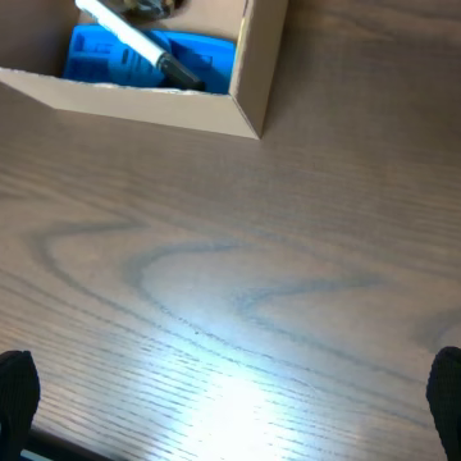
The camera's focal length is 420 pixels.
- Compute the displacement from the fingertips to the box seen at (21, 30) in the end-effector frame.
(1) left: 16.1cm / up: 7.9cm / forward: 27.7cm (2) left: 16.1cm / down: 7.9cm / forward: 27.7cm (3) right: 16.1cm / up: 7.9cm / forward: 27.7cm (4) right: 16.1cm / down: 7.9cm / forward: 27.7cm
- (1)
